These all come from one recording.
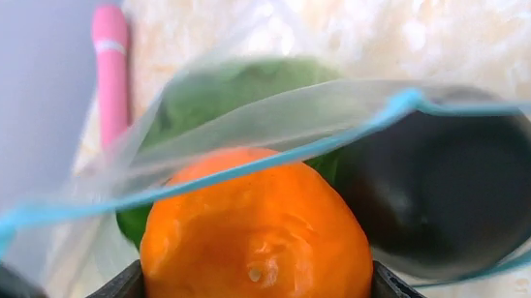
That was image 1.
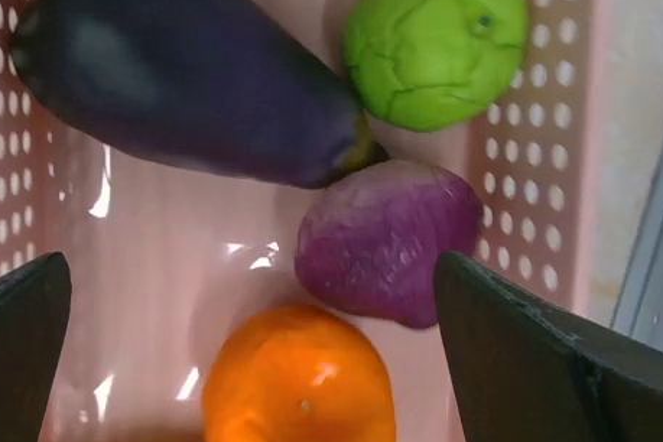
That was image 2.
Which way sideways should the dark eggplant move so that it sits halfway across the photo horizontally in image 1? left
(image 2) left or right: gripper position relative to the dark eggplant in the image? right
